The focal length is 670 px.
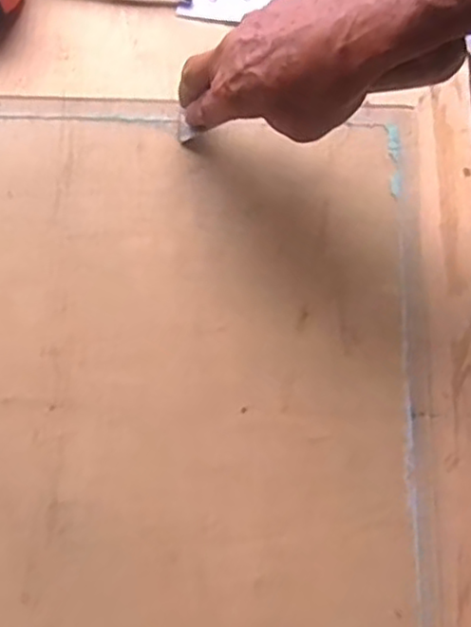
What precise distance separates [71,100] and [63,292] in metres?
0.145

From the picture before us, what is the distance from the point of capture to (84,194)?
1.558 ft

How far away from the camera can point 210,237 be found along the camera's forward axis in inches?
18.78

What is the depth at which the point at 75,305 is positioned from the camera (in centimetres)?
46.4

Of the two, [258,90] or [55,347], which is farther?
[55,347]

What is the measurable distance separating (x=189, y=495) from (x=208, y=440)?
0.037 meters

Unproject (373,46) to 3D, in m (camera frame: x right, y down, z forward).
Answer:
(0.070, -0.136, 0.333)

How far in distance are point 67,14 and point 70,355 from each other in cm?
26.0

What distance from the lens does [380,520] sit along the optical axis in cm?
45.7

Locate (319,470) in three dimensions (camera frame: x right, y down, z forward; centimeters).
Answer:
(5.4, 10.1, 45.9)

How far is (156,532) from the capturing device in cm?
44.9

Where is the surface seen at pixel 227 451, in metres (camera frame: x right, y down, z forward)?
(-0.006, 0.090, 0.459)

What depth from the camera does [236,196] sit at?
48.2cm

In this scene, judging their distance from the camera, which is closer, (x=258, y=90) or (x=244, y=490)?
(x=258, y=90)

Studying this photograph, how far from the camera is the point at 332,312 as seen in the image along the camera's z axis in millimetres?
476

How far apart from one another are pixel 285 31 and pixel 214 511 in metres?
0.301

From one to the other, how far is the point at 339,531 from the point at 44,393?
21.3 cm

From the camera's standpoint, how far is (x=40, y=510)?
44.7cm

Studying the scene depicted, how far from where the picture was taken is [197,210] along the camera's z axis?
0.479 meters

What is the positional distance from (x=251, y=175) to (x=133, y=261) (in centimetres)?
10.5
